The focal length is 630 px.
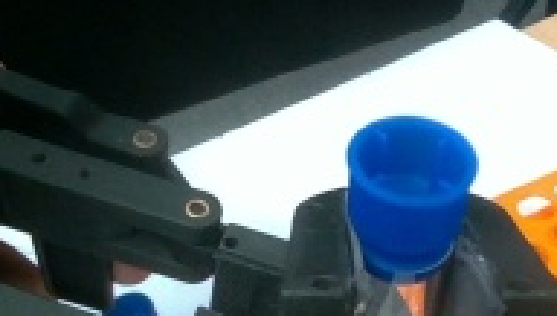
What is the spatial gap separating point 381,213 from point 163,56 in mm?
1005

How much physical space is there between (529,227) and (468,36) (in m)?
0.264

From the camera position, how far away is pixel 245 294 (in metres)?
0.136

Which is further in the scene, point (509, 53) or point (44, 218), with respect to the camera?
point (509, 53)

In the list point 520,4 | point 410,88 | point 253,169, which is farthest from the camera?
point 520,4

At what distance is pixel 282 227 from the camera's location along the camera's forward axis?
376 millimetres

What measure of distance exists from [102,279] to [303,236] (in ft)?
0.322

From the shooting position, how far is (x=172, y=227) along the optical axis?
0.138 m

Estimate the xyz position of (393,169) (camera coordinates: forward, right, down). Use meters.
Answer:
(0.070, 0.013, 0.001)

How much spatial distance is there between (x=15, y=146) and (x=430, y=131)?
0.341ft

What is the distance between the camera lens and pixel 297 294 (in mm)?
72

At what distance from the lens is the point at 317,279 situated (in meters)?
0.074

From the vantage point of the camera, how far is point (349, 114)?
1.480ft

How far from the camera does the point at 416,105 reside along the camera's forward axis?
44.6 cm

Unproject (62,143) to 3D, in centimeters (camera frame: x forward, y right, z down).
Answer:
(15.4, -5.0, -0.3)

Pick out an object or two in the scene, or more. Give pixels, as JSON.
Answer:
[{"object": "bright blue cap", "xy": [413, 198]}]

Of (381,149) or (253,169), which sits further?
(253,169)

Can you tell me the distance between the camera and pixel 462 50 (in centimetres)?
49.0
